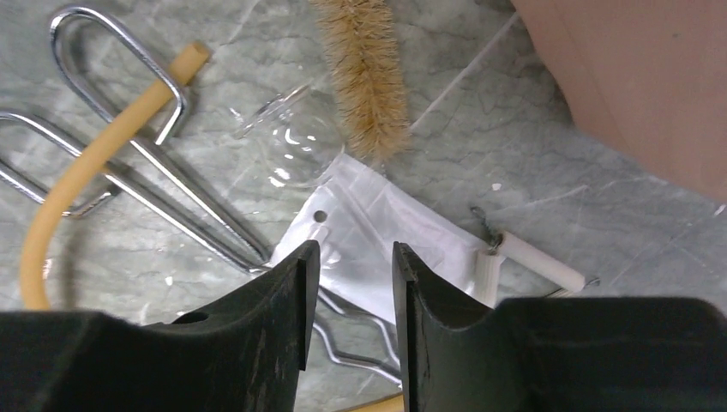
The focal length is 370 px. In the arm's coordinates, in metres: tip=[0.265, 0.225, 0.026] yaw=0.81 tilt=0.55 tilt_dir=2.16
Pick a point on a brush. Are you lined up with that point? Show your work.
Brush: at (354, 21)
Spot straight below the gripper: (352, 233)
Gap right in the picture ≈ 0.001 m
Gap up in the picture ≈ 0.086 m
Picture right, in the arm's axes = (cos(yaw), sin(yaw)) = (cos(0.81), sin(0.81)) = (0.689, 0.724)
Picture up, in the arm's axes = (-sin(yaw), cos(yaw)) = (-0.724, 0.689)
Move = gap right × picture right + gap up × picture up = 0.001 × (0.689, 0.724) + 0.086 × (-0.724, 0.689) = (-0.062, 0.060) m
New position = tip + move = (0.265, 0.225) + (-0.062, 0.060) = (0.203, 0.285) m
Distance to move = √((-0.062)² + 0.060²) = 0.086 m
Lined up (within 0.02 m)? 0.086 ≥ 0.02, so no
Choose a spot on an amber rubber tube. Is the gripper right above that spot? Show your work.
Amber rubber tube: at (119, 132)
Spot straight below the gripper: (352, 233)
Gap right in the picture ≈ -0.084 m
Gap up in the picture ≈ 0.047 m
Picture right, in the arm's axes = (cos(yaw), sin(yaw)) = (cos(0.81), sin(0.81)) = (0.689, 0.724)
Picture up, in the arm's axes = (-sin(yaw), cos(yaw)) = (-0.724, 0.689)
Move = gap right × picture right + gap up × picture up = -0.084 × (0.689, 0.724) + 0.047 × (-0.724, 0.689) = (-0.092, -0.028) m
New position = tip + move = (0.265, 0.225) + (-0.092, -0.028) = (0.173, 0.197) m
Distance to move = √((-0.092)² + (-0.028)²) = 0.096 m
Lined up (within 0.02 m)? 0.096 ≥ 0.02, so no
